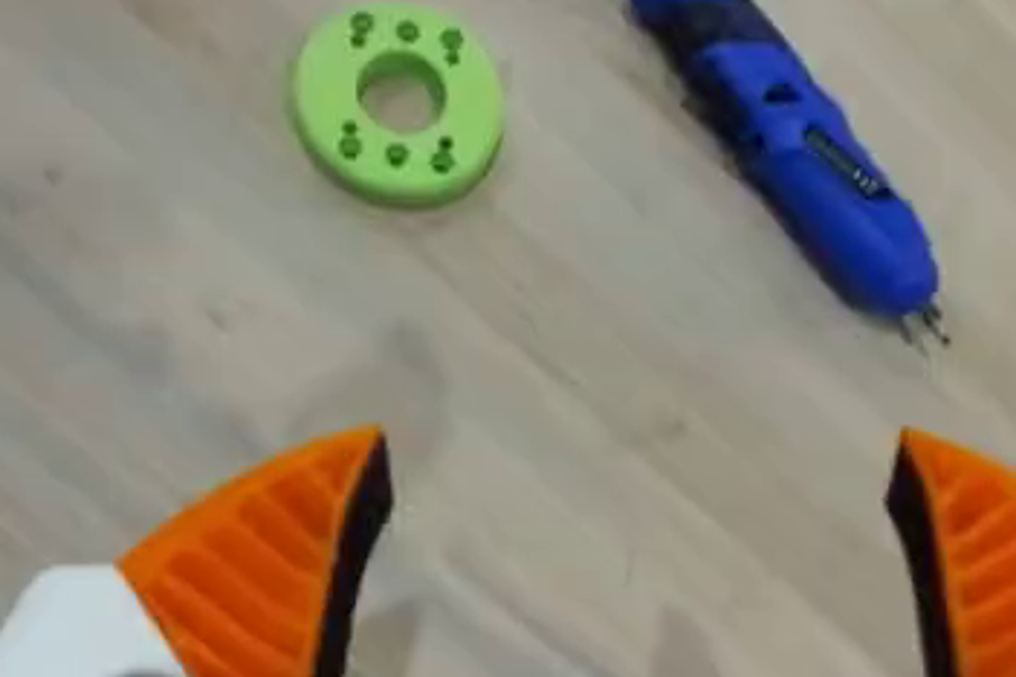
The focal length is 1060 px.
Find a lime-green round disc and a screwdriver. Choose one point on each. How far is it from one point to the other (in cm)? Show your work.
Lime-green round disc: pixel (415, 169), depth ≈ 44.9 cm
Screwdriver: pixel (768, 111), depth ≈ 47.6 cm
Gap in the image plane ≈ 15.7 cm
Depth gap = 47.6 − 44.9 = 2.7 cm
Total distance = √(gap in the image plane² + depth gap²) = √(15.7² + 2.7²) = 15.9 cm
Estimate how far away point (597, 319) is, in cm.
47.9
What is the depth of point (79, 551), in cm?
40.6
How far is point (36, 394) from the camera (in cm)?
41.2
